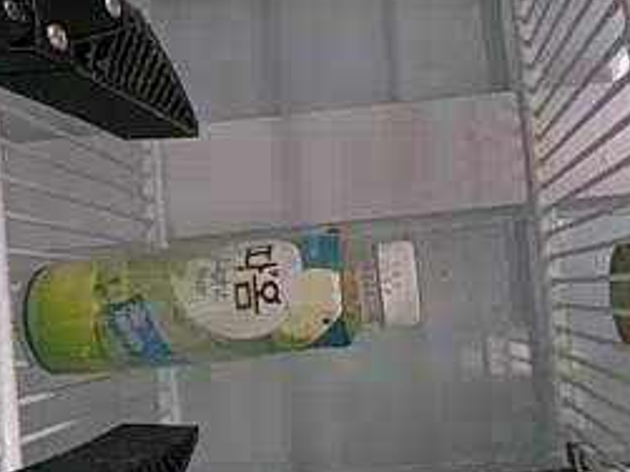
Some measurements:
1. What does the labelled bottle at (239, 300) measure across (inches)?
2.0 inches
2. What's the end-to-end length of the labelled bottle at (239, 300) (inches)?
7.0 inches
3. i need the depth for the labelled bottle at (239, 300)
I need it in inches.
9.3 inches
